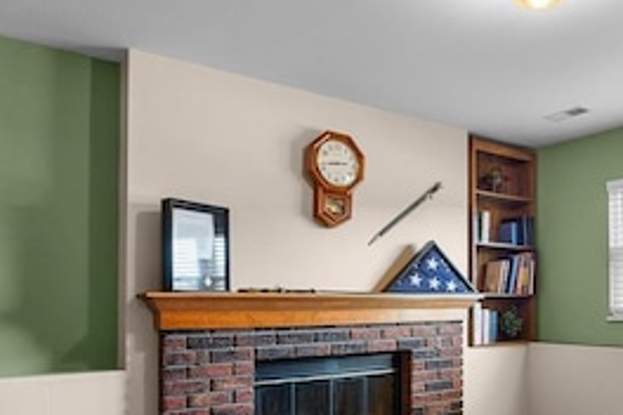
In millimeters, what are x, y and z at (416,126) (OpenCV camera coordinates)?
(701, -507, 3955)

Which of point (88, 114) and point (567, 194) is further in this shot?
point (567, 194)

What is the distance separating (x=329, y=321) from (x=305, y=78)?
1297 mm

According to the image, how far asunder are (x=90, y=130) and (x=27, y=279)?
29.6 inches

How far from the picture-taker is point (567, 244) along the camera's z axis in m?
4.05

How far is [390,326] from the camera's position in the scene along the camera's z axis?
3.57 metres

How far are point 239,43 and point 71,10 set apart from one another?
640 millimetres

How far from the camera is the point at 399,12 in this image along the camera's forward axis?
2579 mm

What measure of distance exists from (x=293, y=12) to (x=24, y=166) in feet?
4.68

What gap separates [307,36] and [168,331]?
1.48 metres

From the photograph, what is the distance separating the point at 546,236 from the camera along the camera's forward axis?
4.24 m

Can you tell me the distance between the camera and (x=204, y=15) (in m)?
2.80

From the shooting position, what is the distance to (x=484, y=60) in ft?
9.66

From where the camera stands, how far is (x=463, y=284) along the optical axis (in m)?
3.83

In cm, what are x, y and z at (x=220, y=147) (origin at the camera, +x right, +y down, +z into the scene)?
(-41, -28, 337)

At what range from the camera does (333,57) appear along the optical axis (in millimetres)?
3101

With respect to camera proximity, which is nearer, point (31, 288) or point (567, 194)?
point (31, 288)

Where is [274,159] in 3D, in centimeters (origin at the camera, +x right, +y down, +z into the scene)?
(-15, -24, 349)

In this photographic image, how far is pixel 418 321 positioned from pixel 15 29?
7.88ft

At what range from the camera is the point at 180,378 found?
2998mm
